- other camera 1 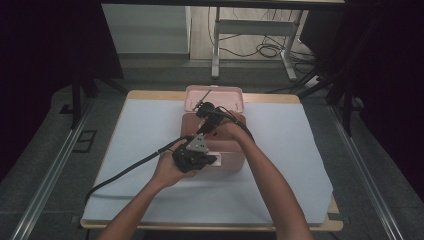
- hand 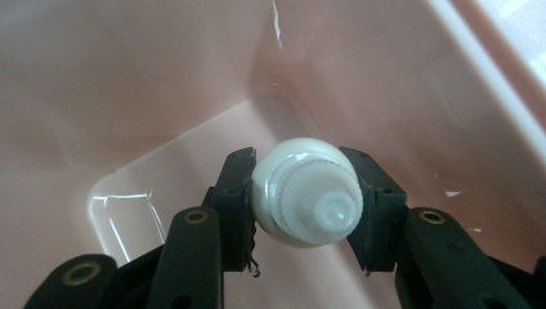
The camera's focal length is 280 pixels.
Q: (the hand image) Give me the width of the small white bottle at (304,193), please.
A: 1.2 inches.
